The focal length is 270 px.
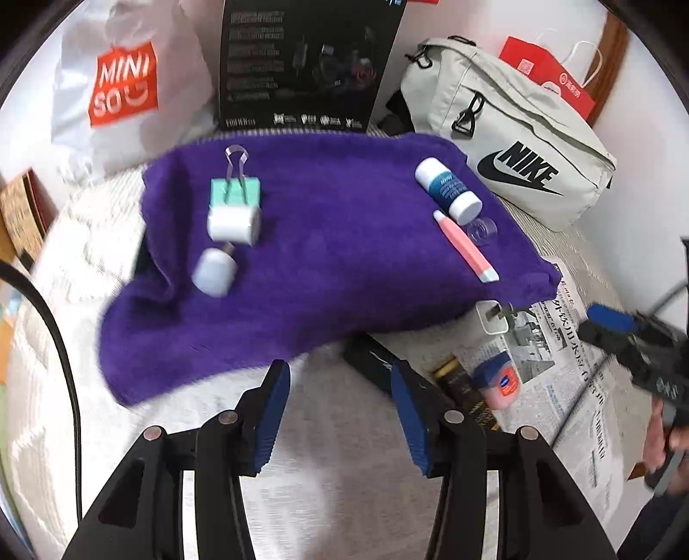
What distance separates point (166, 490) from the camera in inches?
1.83

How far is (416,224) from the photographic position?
0.232 meters

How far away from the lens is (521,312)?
8.27 inches

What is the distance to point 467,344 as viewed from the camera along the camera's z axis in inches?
7.03

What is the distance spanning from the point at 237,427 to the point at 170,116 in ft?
1.038

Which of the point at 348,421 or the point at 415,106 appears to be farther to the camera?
the point at 415,106

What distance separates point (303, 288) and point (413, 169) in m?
0.211

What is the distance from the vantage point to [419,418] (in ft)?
0.247

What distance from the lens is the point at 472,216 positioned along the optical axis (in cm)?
23.9

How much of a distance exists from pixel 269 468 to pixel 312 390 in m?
0.052

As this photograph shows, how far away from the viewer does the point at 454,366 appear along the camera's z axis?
159mm

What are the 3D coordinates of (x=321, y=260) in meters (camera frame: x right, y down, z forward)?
(-0.014, -0.028, 0.189)

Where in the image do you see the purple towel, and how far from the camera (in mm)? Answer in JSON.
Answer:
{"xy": [327, 267], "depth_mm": 188}

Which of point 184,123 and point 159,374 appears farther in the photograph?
point 184,123

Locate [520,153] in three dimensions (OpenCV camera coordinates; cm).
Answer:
(24.0, -19.4, 25.1)

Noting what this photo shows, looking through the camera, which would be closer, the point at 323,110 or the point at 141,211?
the point at 141,211

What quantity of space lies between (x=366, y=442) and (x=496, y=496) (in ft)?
0.347

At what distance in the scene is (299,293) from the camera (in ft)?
0.567
